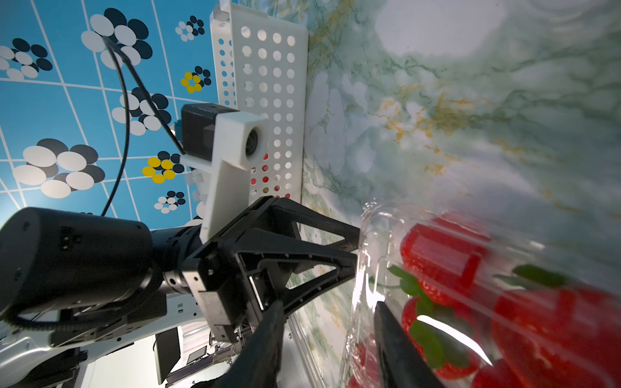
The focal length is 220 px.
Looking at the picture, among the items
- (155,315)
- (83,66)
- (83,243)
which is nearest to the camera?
(83,243)

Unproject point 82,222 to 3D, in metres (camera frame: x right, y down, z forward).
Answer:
(-0.159, 0.020, 0.144)

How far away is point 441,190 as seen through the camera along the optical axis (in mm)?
126

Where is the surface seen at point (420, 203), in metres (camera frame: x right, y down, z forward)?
(0.063, 0.008, 0.139)

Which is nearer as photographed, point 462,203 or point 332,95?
point 462,203

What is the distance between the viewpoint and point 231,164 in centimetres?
14.0

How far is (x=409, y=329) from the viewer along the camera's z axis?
10.2cm

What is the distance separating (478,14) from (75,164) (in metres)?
0.79

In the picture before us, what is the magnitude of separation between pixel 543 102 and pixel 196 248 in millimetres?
220

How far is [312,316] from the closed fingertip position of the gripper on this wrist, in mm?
290

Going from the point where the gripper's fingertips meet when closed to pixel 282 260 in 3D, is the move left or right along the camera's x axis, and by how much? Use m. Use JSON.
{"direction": "left", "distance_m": 0.026}

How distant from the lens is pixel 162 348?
918 millimetres

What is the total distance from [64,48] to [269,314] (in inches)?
26.69

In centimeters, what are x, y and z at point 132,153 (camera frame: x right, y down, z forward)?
(-49.4, -8.9, 56.1)

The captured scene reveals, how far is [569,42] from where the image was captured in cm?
7.7

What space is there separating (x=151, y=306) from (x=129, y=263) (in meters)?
0.08

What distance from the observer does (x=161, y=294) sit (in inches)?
7.76

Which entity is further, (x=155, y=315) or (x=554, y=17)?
(x=155, y=315)

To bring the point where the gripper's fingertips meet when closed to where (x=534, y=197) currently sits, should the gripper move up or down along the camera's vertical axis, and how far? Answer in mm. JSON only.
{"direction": "up", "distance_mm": 48}

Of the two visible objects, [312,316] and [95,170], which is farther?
[95,170]

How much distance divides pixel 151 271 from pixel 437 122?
0.23 meters

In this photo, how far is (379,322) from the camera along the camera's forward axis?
0.08 m

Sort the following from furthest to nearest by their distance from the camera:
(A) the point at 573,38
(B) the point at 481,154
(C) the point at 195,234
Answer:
(C) the point at 195,234
(B) the point at 481,154
(A) the point at 573,38

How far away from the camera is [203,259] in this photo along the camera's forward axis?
0.461 ft

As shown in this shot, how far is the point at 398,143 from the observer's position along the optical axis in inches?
5.82

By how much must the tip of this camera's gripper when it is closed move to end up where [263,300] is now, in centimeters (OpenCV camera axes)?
(-4.1, 2.1, 5.5)

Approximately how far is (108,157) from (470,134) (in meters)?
0.75
